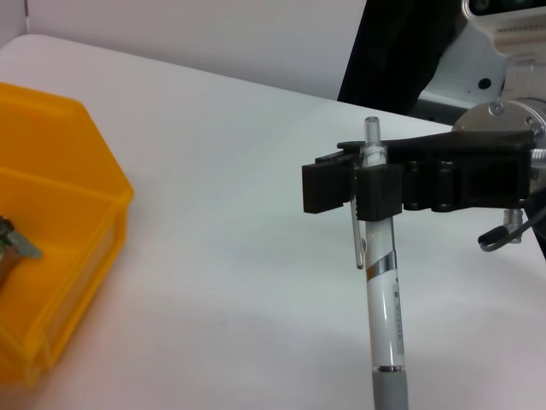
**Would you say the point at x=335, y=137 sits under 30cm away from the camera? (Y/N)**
N

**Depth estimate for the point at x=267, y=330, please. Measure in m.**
roughly 0.365m

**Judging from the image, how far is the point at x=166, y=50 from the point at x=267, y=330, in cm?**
roughly 42.7cm

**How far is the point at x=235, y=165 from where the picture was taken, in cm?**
roughly 51.0cm

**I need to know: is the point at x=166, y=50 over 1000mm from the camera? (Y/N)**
N

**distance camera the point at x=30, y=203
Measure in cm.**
roughly 36.4cm

